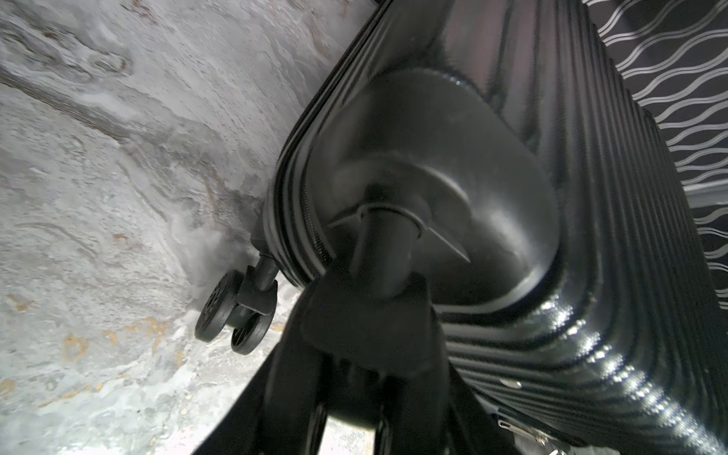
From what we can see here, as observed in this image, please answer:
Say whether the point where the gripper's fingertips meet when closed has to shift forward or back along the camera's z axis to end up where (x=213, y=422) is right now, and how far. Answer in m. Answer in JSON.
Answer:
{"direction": "forward", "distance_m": 0.115}

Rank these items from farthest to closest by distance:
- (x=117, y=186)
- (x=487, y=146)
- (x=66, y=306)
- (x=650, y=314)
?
(x=117, y=186) > (x=66, y=306) > (x=650, y=314) > (x=487, y=146)

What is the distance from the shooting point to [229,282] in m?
0.203

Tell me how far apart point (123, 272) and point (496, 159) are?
263 millimetres

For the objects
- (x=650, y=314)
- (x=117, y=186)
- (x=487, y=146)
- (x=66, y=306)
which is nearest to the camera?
(x=487, y=146)

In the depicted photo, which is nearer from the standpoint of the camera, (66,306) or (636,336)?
(636,336)

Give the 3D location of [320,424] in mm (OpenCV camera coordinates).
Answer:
(-10, 49, 64)

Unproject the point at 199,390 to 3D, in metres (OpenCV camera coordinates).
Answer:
(-0.132, 0.133, 0.209)

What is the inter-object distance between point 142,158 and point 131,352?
14.6 centimetres

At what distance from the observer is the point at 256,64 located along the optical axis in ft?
0.942

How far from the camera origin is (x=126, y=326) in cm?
19.4

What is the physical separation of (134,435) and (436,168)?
10.75 inches

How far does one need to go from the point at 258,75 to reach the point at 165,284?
0.722ft

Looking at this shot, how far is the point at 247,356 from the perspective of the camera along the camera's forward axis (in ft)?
0.757

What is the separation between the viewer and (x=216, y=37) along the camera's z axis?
26.9 cm

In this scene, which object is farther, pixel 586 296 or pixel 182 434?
pixel 182 434

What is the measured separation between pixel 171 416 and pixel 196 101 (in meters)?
0.257

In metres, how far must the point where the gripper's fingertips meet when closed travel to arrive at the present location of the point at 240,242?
0.192

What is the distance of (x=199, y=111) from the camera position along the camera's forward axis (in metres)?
0.248

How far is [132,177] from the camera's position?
21.3cm

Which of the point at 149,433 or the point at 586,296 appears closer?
the point at 586,296

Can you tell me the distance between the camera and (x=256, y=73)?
0.285 meters

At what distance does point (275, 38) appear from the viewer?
30.4 cm

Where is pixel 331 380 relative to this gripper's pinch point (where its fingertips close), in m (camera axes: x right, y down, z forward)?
(-0.008, -0.011, -0.029)

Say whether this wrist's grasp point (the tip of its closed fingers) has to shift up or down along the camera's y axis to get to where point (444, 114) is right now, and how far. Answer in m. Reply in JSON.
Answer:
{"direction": "up", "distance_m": 0.076}

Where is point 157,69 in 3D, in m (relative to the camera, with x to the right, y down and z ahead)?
(-0.189, -0.130, 0.236)

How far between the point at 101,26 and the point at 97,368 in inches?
10.32
